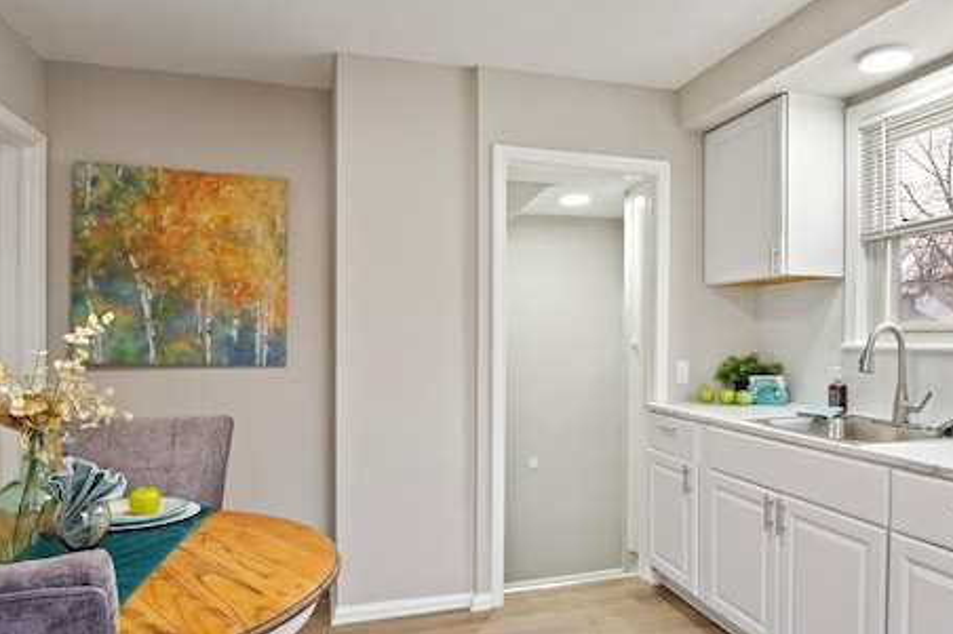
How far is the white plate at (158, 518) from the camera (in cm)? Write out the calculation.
Endpoints: (111, 516), (201, 507)
Physical size ≈ 23.5 cm
Size in pixels = √((201 − 111)² + (516 − 507)²) = 90 px
Focal length ≈ 700 px
Distance from the camera = focal length × physical size ÷ size in pixels = 700 × 23.5 ÷ 90 = 182.8 cm
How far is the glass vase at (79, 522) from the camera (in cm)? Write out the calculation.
Endpoints: (53, 525), (109, 525)
Physical size ≈ 11.8 cm
Size in pixels = 109 − 53 = 56 px
Distance from the camera = focal length × physical size ÷ size in pixels = 700 × 11.8 ÷ 56 = 147.5 cm
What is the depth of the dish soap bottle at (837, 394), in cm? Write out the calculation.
Endpoints: (838, 368), (838, 413)
Physical size ≈ 18.4 cm
Size in pixels = 413 − 368 = 45 px
Distance from the camera = focal length × physical size ÷ size in pixels = 700 × 18.4 ÷ 45 = 286.2 cm
